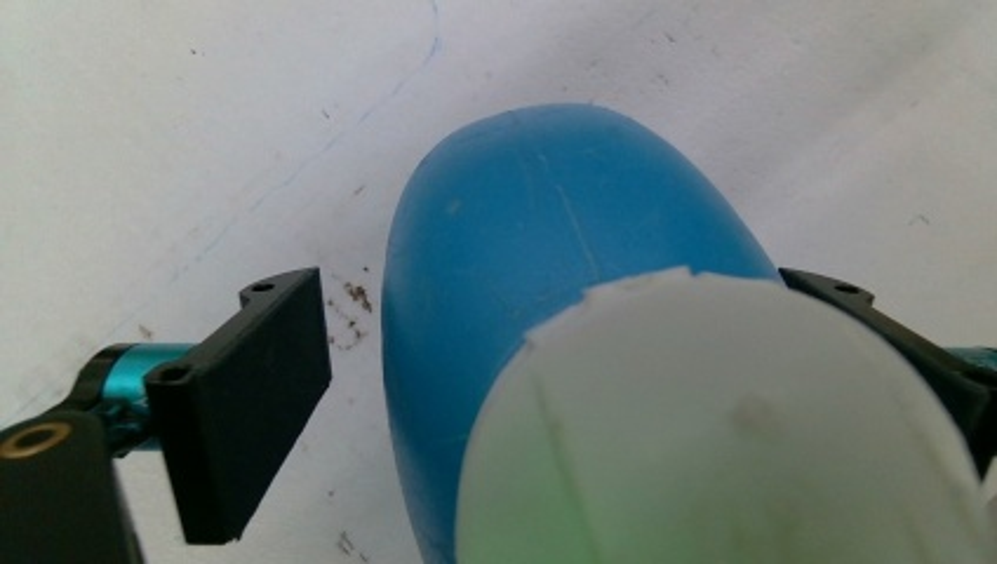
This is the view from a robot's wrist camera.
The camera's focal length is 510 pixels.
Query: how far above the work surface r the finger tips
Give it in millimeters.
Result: approx. 108 mm
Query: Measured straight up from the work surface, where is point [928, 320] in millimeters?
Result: approx. 0 mm
